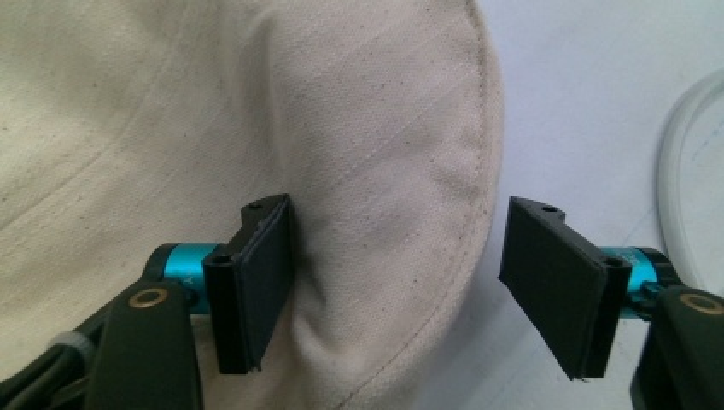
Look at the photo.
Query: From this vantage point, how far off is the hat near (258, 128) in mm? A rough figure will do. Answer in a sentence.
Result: The camera is 114 mm from the hat near (258, 128).
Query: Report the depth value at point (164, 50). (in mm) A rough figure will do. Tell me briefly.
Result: 119 mm.
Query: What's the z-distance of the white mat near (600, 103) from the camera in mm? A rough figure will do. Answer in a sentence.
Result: It's about 133 mm away.
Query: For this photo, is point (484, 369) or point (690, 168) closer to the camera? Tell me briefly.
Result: Should be point (484, 369).
